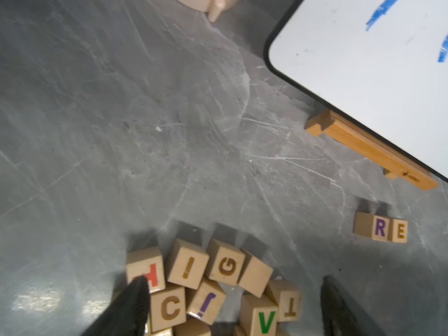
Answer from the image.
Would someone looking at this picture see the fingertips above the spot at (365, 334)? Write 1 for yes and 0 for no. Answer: 1.
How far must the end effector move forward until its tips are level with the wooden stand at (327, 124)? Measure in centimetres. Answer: 19 centimetres along the approach axis.
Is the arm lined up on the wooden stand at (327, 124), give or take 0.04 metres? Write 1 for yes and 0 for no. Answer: 0
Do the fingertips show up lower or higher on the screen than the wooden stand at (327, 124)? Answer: In the photo, the fingertips appear lower than the wooden stand at (327, 124).
